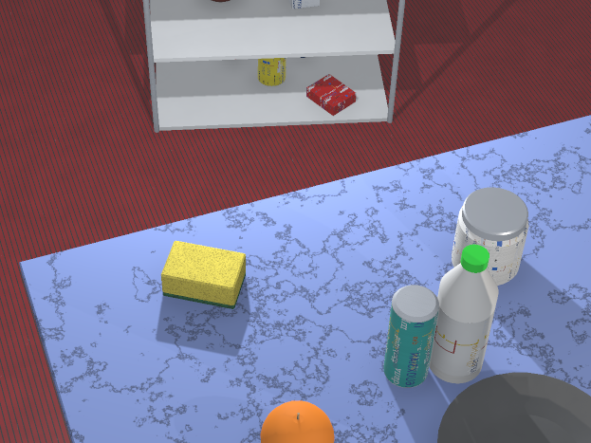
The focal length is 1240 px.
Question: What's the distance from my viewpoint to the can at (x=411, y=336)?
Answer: Approx. 1.38 m

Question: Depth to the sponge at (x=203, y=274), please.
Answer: Approx. 1.52 m

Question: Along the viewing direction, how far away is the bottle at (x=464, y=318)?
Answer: Approx. 1.37 m

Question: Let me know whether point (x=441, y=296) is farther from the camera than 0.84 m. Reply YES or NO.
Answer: YES

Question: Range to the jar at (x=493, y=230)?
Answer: Approx. 1.50 m

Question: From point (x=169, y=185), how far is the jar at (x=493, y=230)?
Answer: Approx. 1.28 m

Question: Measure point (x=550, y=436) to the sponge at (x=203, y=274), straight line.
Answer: Approx. 0.46 m

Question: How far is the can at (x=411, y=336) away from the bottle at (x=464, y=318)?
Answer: Approx. 0.06 m

